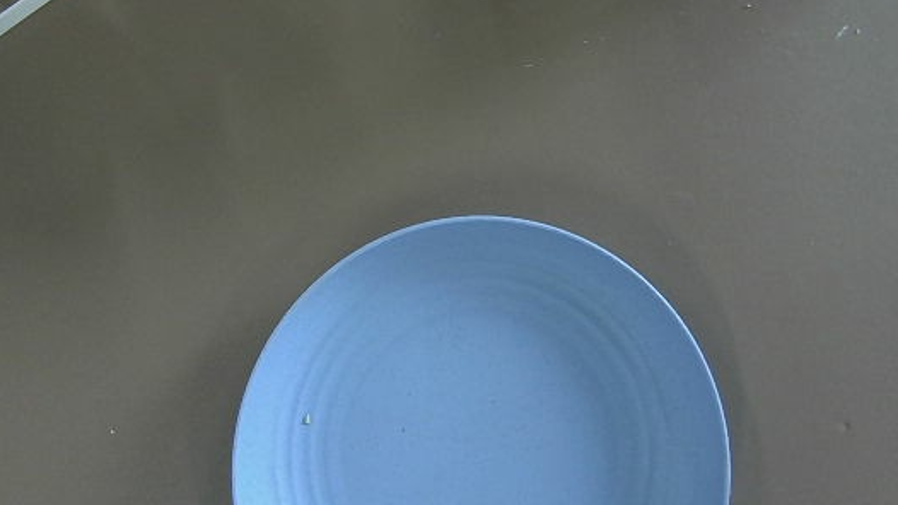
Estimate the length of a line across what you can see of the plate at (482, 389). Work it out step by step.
Real size ≈ 21.4 cm
Opposite edges: (246, 388), (714, 388)
Size in the image = 714 − 246 = 468 px
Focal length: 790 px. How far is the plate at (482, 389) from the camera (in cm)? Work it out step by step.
Distance = focal length × real size ÷ size in the image = 790 × 21.4 ÷ 468 = 36.1 cm
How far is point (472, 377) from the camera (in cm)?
38.7
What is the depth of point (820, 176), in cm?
40.2
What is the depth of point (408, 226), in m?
0.398
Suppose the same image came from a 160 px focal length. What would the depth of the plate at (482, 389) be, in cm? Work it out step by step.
Distance = focal length × real size ÷ size in the image = 160 × 21.4 ÷ 468 = 7.3 cm
